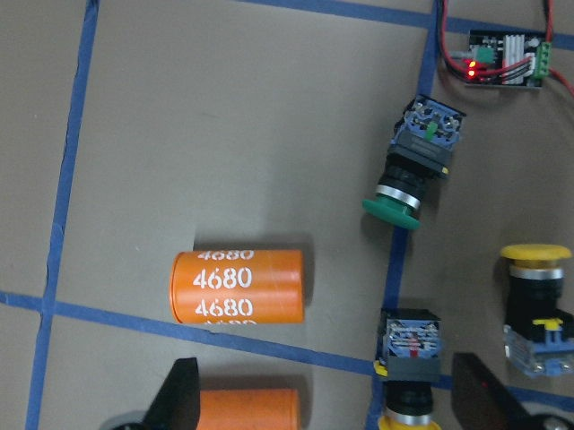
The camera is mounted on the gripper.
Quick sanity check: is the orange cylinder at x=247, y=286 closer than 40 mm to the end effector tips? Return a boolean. False
